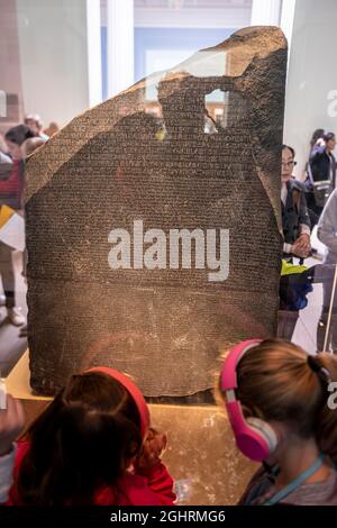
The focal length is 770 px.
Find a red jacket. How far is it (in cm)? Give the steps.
Location: (124, 491)
Opposite edges: (14, 478), (173, 493)
Size in the image = √((173 - 14)² + (493 - 478)²) = 160 px
Actual size ≈ 28.3 cm
Depth = focal length × actual size / size in the image = 770 × 28.3 / 160 = 136.2 cm
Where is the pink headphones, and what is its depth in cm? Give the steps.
Location: (242, 427)
Opposite edges: (230, 351), (258, 461)
Size in the image = √((258 - 230)² + (461 - 351)²) = 114 px
Actual size ≈ 18.5 cm
Depth = focal length × actual size / size in the image = 770 × 18.5 / 114 = 125.0 cm
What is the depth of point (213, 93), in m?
1.724
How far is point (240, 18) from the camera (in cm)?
176.4
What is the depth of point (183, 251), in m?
1.794
